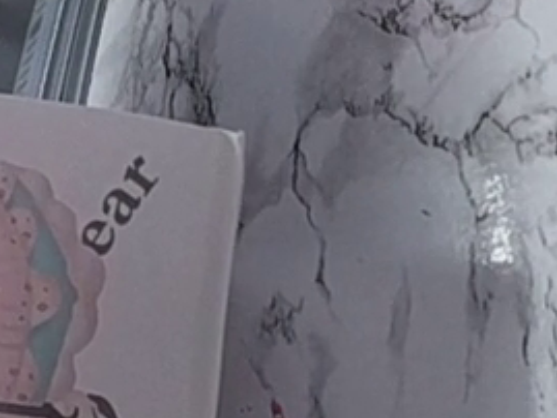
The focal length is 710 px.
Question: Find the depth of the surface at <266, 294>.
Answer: 20.2 cm

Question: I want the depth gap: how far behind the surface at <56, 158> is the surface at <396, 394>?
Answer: 2.2 cm

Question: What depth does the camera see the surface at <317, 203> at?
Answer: 19.7 cm

